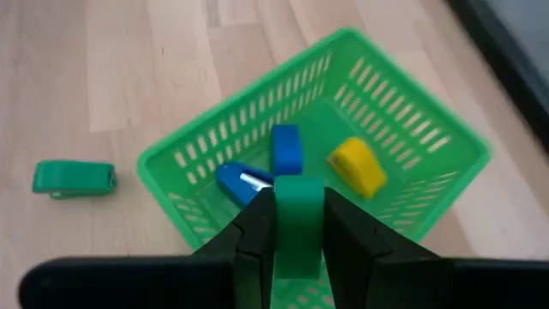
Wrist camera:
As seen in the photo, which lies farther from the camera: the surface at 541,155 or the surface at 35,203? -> The surface at 541,155.
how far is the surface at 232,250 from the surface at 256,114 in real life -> 11.0 cm.
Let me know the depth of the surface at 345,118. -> 20.9 cm.
